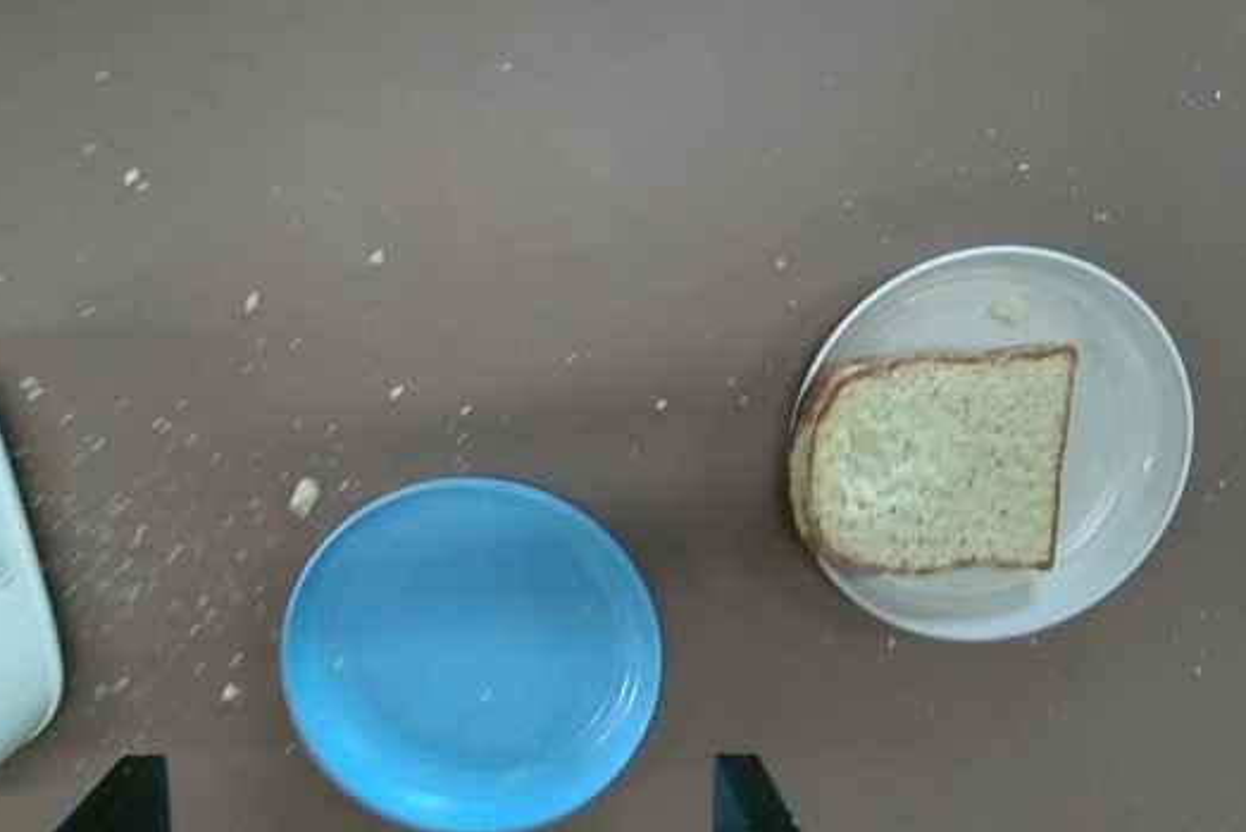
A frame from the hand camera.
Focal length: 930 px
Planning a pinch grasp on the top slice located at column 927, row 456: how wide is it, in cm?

Approximately 13.8 centimeters.

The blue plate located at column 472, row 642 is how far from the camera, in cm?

Maybe 49.8 centimeters.

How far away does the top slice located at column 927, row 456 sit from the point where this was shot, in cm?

About 44.4 centimeters from the camera.

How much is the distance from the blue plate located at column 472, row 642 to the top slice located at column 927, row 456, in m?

roughly 0.250 meters

